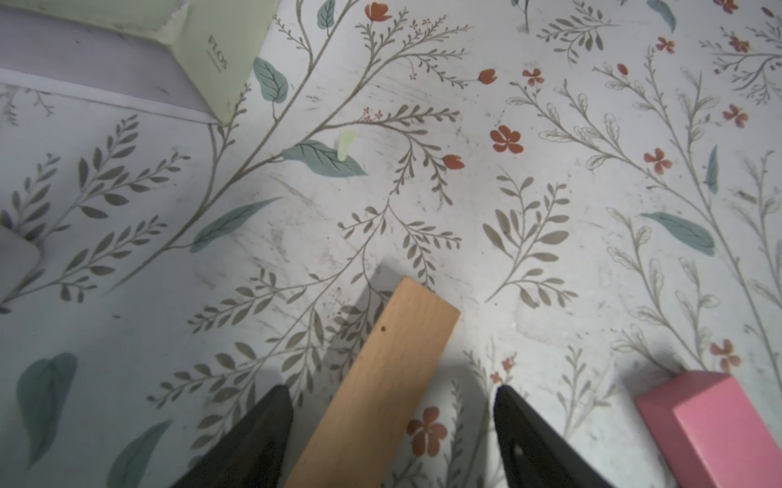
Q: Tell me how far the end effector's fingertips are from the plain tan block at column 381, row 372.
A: About 13 mm.
